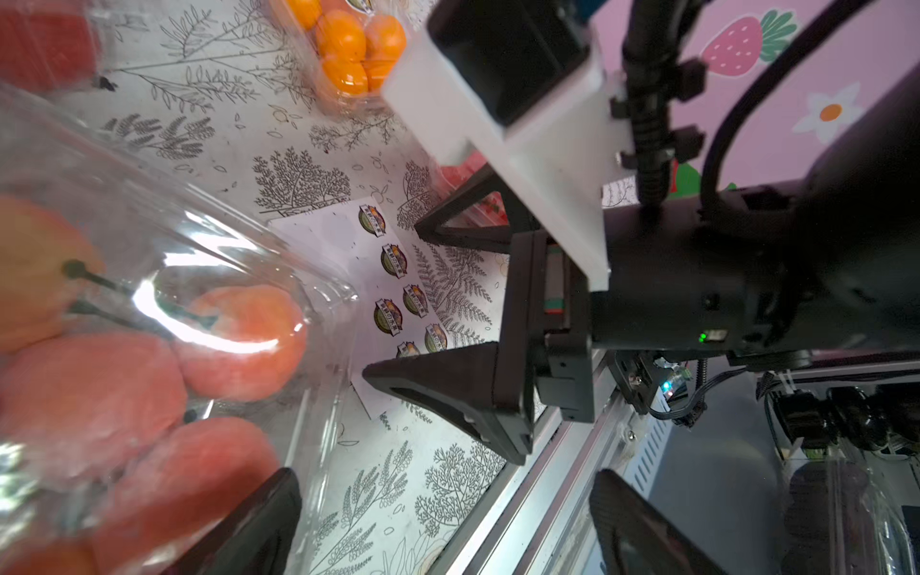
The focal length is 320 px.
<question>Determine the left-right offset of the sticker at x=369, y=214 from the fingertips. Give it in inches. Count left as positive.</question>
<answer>2.1</answer>
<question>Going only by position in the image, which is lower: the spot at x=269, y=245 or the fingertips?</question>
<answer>the fingertips</answer>
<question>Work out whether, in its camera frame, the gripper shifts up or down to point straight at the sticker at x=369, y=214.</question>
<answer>up</answer>
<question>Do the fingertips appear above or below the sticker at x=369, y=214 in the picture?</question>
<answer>below</answer>
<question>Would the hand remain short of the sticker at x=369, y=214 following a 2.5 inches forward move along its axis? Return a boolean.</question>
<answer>true</answer>
